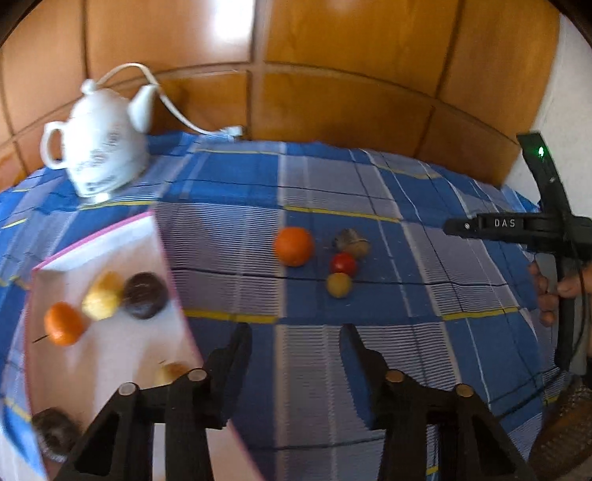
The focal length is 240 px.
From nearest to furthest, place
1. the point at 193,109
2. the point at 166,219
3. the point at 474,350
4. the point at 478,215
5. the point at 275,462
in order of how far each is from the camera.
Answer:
the point at 275,462
the point at 478,215
the point at 474,350
the point at 166,219
the point at 193,109

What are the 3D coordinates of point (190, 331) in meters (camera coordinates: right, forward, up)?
(-0.090, 0.182, -0.076)

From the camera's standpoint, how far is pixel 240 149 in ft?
1.389

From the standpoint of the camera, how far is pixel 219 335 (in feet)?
0.605

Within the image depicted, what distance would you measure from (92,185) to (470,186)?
30.56 inches

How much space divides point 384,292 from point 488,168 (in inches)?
24.34

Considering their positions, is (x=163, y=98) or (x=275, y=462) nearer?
(x=275, y=462)

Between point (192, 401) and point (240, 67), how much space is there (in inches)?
19.68

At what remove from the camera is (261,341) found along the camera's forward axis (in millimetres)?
187

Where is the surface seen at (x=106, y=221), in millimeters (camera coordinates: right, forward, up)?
(-264, 263, 34)

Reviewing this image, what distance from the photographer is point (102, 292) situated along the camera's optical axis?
0.520 ft

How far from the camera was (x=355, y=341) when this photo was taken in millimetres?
93

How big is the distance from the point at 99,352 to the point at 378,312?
0.896 feet

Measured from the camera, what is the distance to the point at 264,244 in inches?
10.52

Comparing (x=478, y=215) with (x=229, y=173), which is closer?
(x=478, y=215)

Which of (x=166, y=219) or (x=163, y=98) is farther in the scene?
(x=163, y=98)

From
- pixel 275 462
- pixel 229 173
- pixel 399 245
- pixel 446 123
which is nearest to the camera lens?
pixel 275 462

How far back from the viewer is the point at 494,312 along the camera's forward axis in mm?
233

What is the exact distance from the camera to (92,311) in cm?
15.2

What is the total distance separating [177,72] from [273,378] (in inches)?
20.70

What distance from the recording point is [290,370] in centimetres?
17.2

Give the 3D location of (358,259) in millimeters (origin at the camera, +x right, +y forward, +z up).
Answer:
(71, 269, -21)
